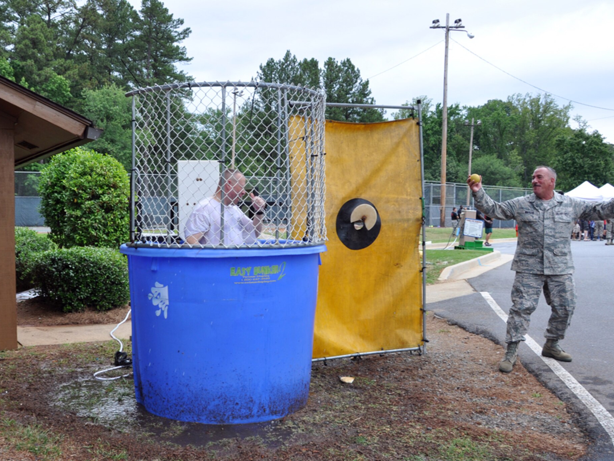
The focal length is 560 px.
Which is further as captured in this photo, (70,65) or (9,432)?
(70,65)

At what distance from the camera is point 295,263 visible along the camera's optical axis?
396 cm

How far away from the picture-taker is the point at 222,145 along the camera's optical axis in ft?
12.6

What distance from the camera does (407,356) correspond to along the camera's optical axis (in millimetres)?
5852

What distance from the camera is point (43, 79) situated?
42866 mm

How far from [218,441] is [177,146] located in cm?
211

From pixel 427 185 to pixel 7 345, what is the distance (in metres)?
33.7

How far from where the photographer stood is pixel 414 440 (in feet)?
12.2

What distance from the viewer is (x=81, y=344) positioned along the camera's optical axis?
20.6ft

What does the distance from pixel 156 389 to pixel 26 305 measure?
5114 millimetres

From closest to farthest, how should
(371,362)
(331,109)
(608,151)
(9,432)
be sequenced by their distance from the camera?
(9,432) < (371,362) < (331,109) < (608,151)

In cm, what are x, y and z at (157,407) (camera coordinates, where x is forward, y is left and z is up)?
(407, 109, -128)

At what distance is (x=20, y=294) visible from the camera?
9.70 metres

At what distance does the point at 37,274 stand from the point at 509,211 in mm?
6243

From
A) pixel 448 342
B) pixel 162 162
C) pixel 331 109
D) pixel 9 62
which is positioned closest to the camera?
pixel 162 162

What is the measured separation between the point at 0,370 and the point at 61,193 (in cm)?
503

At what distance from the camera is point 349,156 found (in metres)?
5.45

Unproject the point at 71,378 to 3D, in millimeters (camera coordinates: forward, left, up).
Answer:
(4997, 2100, -1320)

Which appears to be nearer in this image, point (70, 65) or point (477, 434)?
point (477, 434)

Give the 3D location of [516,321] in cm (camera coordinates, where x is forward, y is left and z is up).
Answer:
(547, -207, -90)

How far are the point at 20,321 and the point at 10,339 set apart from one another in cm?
173

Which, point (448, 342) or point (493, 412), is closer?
point (493, 412)

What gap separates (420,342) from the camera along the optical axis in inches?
228
